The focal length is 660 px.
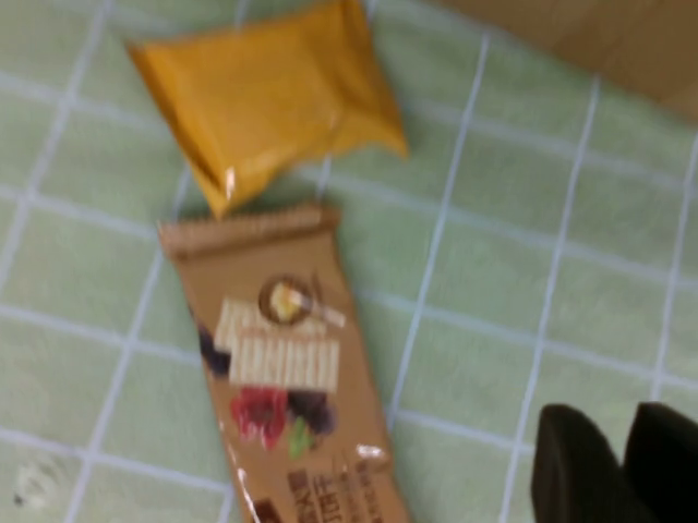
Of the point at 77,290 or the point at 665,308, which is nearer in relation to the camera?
the point at 77,290

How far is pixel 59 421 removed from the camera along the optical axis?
8.43 inches

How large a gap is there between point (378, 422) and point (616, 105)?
0.158 metres

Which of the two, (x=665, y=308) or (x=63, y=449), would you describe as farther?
(x=665, y=308)

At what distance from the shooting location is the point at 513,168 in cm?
25.3

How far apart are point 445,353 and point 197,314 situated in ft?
0.291

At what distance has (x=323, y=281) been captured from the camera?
0.219m

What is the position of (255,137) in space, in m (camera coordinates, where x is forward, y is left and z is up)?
(0.217, 0.030, 0.045)

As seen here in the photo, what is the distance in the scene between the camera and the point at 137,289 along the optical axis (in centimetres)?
22.4

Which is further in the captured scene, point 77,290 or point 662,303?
point 662,303

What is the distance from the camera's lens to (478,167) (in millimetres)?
250

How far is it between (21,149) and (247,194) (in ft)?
0.254

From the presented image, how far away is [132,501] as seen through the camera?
0.214m

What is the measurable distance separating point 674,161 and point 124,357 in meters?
0.220

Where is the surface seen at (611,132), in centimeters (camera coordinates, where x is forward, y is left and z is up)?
(26.2, -10.4, 5.7)

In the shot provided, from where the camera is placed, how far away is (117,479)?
214mm

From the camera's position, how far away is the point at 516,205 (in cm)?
25.1

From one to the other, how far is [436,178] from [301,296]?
72 millimetres

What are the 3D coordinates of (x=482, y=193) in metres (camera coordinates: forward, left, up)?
(0.249, -0.051, 0.031)

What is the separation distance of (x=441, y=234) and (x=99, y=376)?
128 millimetres

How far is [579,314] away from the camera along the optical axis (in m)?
0.249
